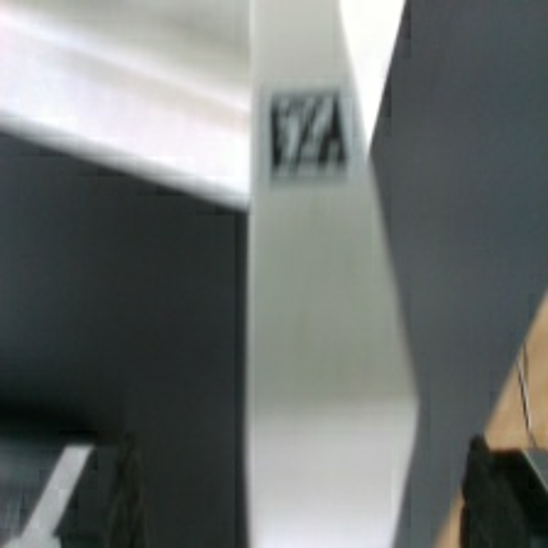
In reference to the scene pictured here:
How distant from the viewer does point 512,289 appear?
0.781 ft

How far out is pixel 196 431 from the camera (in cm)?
25.4

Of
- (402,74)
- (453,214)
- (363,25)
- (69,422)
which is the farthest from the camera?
(69,422)

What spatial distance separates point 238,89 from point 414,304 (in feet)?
0.431

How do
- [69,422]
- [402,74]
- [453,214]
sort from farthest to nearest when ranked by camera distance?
1. [69,422]
2. [453,214]
3. [402,74]

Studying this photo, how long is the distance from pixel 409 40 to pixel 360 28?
3.3 centimetres

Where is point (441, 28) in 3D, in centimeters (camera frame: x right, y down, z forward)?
(7.7, -6.4, 18.3)

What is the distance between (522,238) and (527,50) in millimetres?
66

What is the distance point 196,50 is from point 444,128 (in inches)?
4.93

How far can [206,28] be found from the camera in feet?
0.543

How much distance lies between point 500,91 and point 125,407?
0.234 m

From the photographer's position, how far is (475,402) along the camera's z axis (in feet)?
0.875

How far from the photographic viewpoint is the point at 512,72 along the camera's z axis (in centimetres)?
19.3

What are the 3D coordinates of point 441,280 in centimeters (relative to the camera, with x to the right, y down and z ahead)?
(9.7, 0.4, 23.0)

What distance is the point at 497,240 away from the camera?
0.225m

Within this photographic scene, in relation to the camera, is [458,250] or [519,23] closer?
[519,23]

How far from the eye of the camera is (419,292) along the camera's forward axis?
0.759 ft

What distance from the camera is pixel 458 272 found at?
230 millimetres

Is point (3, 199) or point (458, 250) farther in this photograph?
point (458, 250)

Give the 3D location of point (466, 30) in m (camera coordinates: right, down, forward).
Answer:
(0.089, -0.064, 0.185)

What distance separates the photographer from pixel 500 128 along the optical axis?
20.2 centimetres

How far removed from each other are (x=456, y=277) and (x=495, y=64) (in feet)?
0.234

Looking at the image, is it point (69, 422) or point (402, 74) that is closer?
point (402, 74)
